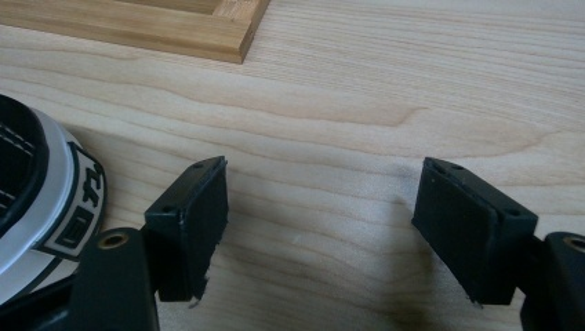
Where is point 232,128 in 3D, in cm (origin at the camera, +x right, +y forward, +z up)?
(-2.5, 12.5, 1.5)

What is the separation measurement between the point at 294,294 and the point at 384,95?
91mm

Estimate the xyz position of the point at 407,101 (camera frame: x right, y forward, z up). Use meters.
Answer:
(0.051, 0.132, 0.028)

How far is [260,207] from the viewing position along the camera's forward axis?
4.25 inches

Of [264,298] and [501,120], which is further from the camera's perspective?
[501,120]

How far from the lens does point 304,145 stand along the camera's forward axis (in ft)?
0.40

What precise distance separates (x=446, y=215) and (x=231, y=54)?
11.2 cm

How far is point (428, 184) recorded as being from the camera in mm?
86

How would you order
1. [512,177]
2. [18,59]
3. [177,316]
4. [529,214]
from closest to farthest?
[529,214] < [177,316] < [512,177] < [18,59]

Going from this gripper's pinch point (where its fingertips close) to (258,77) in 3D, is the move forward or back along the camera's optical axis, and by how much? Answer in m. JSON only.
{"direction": "forward", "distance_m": 0.026}

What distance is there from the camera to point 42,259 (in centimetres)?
8.0

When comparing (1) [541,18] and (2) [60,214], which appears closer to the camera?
(2) [60,214]

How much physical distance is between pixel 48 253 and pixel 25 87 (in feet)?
0.32

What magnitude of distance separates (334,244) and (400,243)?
23 millimetres

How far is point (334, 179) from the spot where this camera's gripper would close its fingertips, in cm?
0.7

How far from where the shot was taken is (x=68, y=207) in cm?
8.4

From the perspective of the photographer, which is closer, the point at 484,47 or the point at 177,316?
the point at 177,316

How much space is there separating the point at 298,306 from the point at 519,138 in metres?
0.11

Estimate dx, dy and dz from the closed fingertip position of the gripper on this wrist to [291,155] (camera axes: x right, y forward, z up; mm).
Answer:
(-9, 6, 11)

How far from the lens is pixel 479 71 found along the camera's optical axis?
0.461ft

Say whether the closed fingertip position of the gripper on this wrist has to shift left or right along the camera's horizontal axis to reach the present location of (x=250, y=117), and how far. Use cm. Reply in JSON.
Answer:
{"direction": "left", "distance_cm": 2.6}

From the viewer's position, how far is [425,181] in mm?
87

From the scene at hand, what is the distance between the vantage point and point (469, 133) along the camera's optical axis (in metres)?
0.12

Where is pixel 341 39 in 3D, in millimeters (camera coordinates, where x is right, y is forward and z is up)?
(25, 151, 64)

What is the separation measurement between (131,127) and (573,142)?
182mm

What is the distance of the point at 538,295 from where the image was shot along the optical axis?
61 mm

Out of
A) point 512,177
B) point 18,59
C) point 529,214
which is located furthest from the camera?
point 18,59
